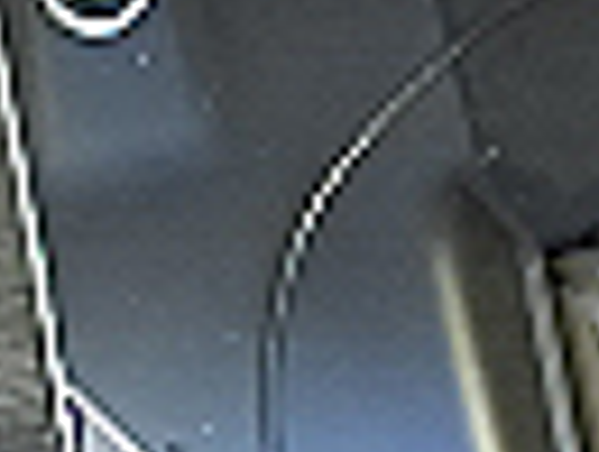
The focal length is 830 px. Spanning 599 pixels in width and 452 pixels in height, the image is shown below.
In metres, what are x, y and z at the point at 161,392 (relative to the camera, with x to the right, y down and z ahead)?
(-0.065, 0.079, 0.392)

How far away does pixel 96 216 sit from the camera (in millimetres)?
403

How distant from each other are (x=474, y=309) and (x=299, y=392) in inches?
3.71

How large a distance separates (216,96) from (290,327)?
12.1cm

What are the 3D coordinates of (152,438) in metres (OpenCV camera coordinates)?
(-0.069, 0.100, 0.388)

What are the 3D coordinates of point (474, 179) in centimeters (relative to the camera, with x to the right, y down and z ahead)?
(9.1, -2.4, 42.8)

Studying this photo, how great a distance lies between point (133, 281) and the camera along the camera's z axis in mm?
400

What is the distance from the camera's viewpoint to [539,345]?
377 mm

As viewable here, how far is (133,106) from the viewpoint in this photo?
413 mm

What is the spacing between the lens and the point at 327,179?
41.8 cm

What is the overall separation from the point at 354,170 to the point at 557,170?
0.12 m

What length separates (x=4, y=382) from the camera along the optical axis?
0.66 m

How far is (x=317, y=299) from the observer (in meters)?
0.41

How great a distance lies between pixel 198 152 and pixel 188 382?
0.11 meters

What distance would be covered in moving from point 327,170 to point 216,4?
0.333ft

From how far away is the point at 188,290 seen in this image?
402 millimetres

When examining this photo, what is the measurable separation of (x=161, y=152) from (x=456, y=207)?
5.92 inches

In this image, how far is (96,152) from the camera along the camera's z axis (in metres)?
0.41
